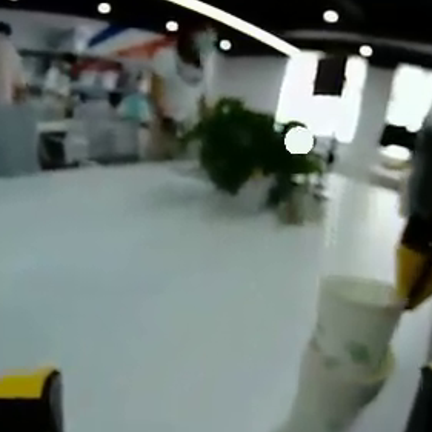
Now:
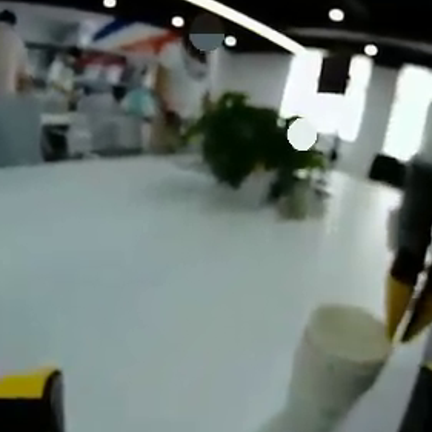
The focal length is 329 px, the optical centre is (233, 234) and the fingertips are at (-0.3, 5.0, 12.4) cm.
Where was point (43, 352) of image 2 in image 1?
[42, 355]
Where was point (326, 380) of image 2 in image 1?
[331, 391]
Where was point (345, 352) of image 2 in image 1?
[349, 360]
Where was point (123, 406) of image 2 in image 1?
[126, 418]
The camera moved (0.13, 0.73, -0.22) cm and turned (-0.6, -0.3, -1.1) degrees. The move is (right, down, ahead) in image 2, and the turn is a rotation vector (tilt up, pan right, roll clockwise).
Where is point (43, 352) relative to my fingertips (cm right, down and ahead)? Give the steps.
Match in image 1: (42, 355)
Lens distortion: too large to triangulate
Estimated depth: about 28.7 cm
Right of the camera: about -20.0 cm
Down from the camera: about 12.5 cm
From the fingertips = (right, down, depth) - fingertips = (-20.0, 12.5, 28.7) - (-0.3, 5.0, 12.4) = (-19.7, 7.5, 16.3) cm
If I closed now, would that point be between the fingertips? no
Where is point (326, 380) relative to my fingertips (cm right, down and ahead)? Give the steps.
Match in image 1: (331, 391)
Lens distortion: too large to triangulate
Estimated depth: about 21.8 cm
Right of the camera: about 6.9 cm
Down from the camera: about 10.7 cm
From the fingertips = (right, down, depth) - fingertips = (6.9, 10.7, 21.8) - (-0.3, 5.0, 12.4) = (7.2, 5.7, 9.4) cm
If I closed now, would that point be between the fingertips? no
